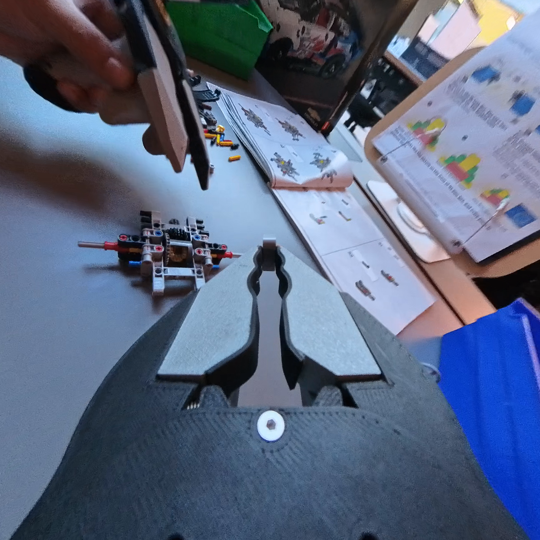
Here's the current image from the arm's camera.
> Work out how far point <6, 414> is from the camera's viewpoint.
Depth: 0.122 m.
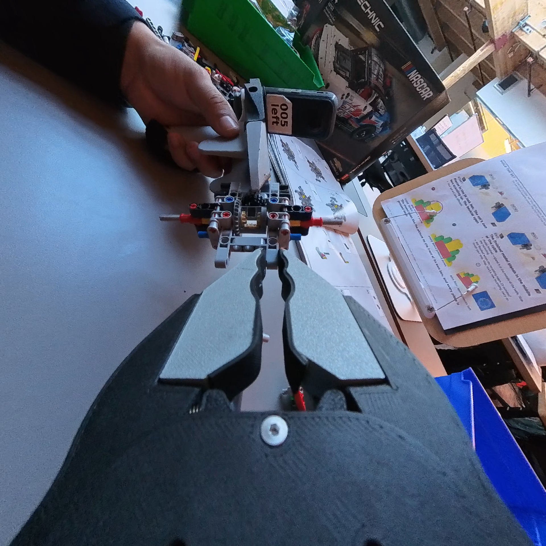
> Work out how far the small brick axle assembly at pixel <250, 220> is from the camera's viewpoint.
Depth: 0.166 m.
